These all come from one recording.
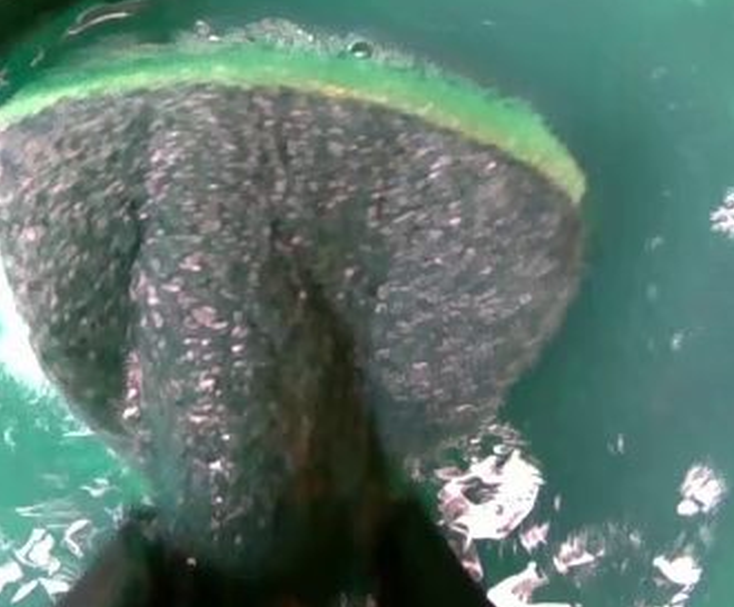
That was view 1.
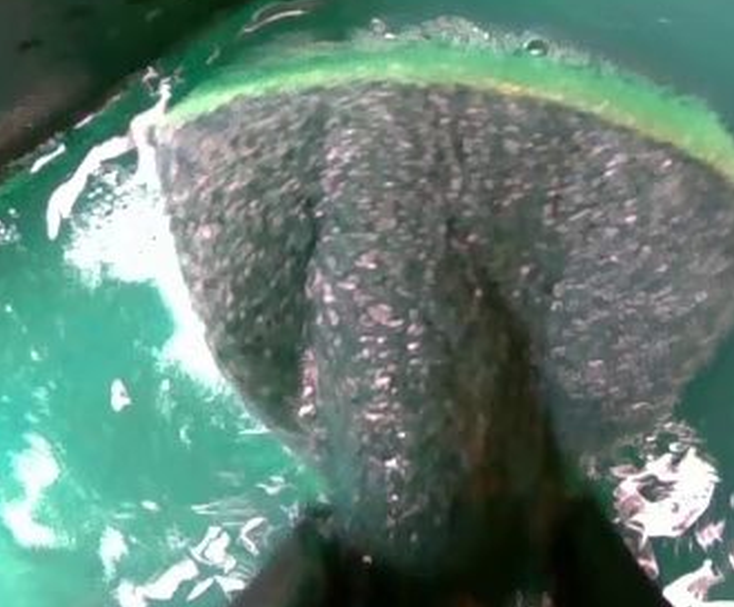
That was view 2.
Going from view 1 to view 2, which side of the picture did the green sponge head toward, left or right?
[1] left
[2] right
[2]
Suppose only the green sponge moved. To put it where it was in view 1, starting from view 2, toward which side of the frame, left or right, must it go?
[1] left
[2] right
[1]
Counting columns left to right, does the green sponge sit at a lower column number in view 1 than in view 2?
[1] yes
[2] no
[1]
